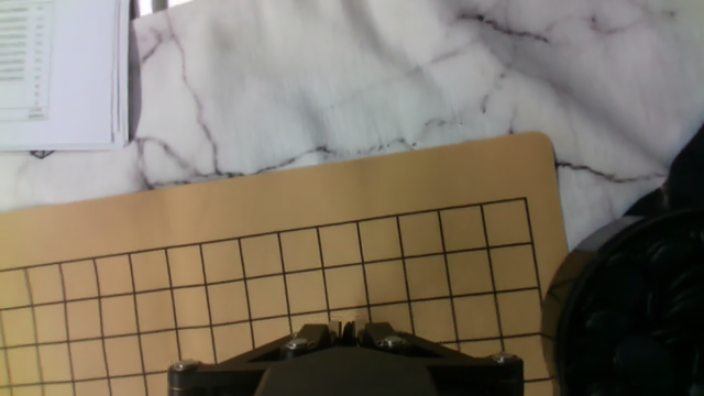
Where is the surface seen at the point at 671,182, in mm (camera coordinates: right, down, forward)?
(159, -6, 250)

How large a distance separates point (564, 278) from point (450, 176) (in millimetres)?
76

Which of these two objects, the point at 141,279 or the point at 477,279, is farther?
the point at 141,279

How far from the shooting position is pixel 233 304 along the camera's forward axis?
28.4 cm

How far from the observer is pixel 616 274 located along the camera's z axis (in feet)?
0.722

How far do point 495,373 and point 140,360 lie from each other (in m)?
0.242

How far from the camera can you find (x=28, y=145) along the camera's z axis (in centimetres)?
29.9

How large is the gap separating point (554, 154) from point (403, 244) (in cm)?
9.3

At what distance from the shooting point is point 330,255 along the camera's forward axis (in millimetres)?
276

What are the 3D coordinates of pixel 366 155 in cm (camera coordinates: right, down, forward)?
(0.6, -2.1, 27.5)

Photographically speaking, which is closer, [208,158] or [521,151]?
[521,151]

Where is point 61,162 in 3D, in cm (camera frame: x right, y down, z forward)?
(-17.5, -1.9, 29.8)

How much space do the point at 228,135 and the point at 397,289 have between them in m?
0.129

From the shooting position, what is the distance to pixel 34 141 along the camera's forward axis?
298 mm

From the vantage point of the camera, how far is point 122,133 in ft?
0.958

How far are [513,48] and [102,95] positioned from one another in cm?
23.5

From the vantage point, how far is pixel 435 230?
26.9 centimetres

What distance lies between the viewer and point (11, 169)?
0.993ft

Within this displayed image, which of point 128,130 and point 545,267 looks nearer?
point 545,267

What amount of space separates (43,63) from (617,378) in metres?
0.352

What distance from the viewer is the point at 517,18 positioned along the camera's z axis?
0.265m
